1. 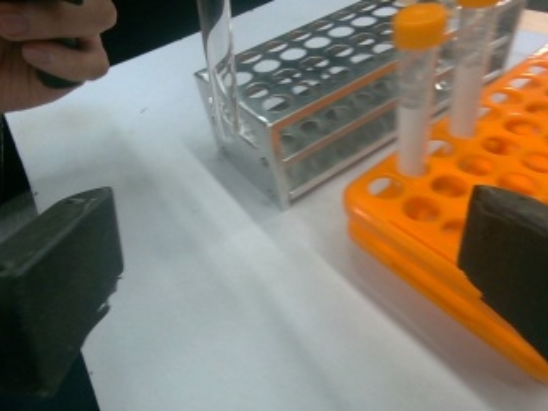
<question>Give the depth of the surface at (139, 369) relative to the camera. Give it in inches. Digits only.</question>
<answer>7.8</answer>
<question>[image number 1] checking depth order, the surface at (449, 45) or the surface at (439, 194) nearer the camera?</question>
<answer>surface at (439, 194)</answer>
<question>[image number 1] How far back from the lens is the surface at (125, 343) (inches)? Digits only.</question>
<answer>8.3</answer>
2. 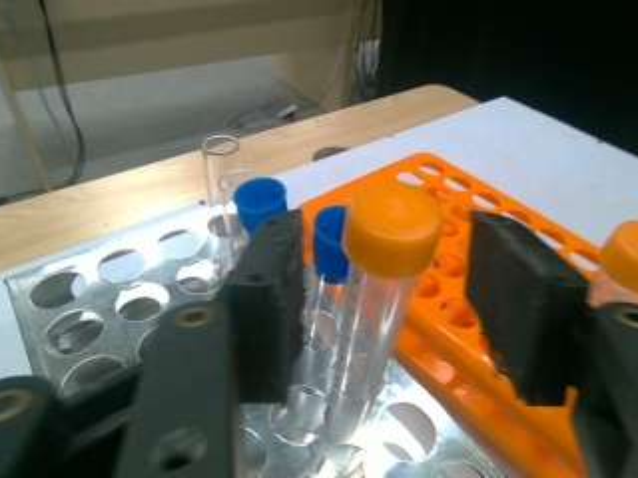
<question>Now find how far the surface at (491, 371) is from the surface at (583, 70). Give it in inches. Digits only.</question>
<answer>42.3</answer>
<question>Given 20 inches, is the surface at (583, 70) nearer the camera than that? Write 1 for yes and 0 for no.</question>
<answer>0</answer>
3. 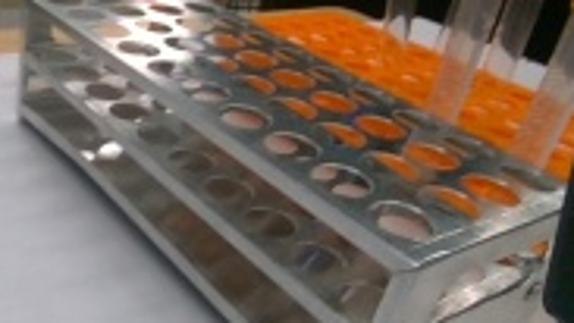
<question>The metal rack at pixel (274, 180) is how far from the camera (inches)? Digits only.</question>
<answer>8.6</answer>
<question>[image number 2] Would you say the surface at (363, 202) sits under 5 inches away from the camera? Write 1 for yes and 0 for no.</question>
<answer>1</answer>
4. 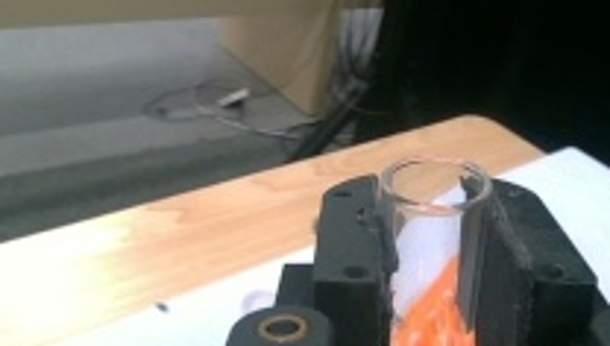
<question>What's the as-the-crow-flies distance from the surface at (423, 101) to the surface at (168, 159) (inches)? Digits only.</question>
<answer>26.6</answer>
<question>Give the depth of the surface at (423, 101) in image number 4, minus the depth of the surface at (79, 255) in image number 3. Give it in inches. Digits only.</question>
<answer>47.0</answer>
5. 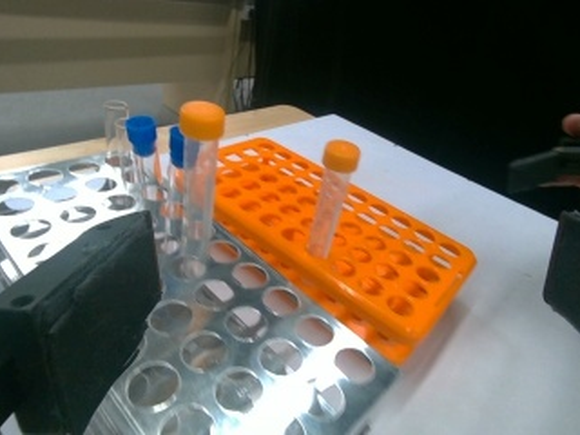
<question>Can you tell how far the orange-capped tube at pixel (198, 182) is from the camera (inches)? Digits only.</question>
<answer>8.1</answer>
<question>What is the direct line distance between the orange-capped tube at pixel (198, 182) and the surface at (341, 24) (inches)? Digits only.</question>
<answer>51.7</answer>
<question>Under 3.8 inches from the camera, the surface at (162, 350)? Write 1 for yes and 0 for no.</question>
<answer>0</answer>
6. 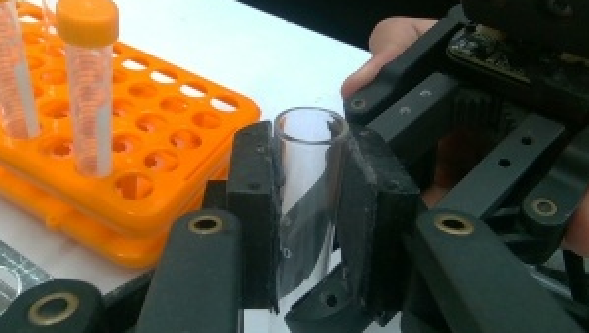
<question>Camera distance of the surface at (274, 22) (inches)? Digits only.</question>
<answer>19.4</answer>
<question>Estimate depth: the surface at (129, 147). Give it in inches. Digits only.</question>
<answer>8.7</answer>
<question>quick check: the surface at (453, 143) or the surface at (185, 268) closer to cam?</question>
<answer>surface at (185, 268)</answer>
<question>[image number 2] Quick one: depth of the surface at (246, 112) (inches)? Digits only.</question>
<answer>73.8</answer>
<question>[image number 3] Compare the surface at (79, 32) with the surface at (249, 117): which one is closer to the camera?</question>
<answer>surface at (249, 117)</answer>
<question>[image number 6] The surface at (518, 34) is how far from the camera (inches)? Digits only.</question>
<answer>5.1</answer>
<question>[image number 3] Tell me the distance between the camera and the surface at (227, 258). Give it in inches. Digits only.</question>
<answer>10.3</answer>
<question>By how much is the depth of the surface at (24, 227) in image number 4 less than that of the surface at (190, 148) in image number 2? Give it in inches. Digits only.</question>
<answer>9.5</answer>
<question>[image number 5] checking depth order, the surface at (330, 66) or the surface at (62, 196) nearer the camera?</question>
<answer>surface at (62, 196)</answer>
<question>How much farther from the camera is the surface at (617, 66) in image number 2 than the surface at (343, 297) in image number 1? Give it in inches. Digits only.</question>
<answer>27.7</answer>
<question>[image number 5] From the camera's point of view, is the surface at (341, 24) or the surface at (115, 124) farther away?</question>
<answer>surface at (341, 24)</answer>
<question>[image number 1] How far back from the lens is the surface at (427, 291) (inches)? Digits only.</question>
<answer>7.4</answer>
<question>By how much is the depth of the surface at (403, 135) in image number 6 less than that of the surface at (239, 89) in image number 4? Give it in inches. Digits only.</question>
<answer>74.7</answer>
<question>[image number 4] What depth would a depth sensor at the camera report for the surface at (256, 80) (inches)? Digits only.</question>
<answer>81.8</answer>
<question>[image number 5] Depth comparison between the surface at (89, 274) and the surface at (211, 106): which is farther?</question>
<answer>surface at (211, 106)</answer>
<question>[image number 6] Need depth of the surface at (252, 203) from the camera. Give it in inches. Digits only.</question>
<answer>3.1</answer>
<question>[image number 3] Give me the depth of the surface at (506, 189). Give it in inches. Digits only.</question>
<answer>9.7</answer>
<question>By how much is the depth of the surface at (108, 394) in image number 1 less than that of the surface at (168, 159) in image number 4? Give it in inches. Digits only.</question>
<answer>58.9</answer>
